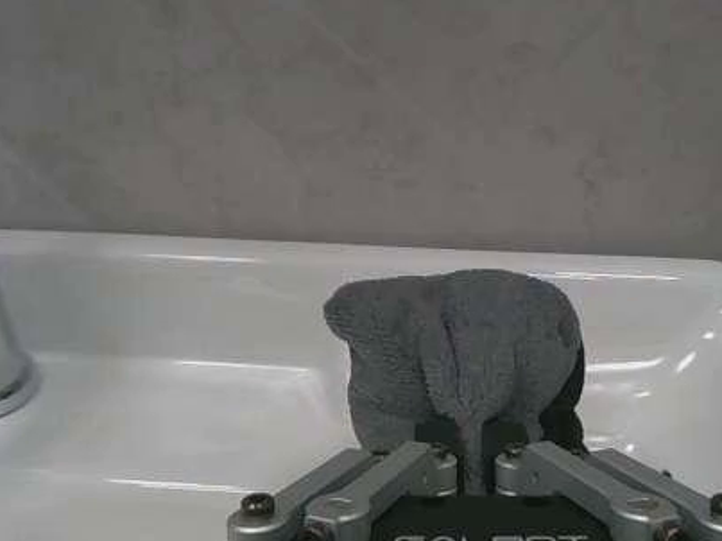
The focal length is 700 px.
**Question:** If I'm looking through this camera, how far away is the point at 448,135 in metres? Tell me briefly.
**Answer:** Roughly 0.373m from the viewpoint.

**Question:** Distance, the point at 72,371 to the point at 269,17 in metres? Tell me briefly.
**Answer:** Close to 0.224m.

**Question:** What's the range from the camera to the point at 72,371 in metres? Tell me briefly.
**Answer:** I'd estimate 0.412m.

**Question:** What distance separates the point at 269,17 from the camera in metres? Tell me briefly.
**Answer:** Approximately 0.355m.

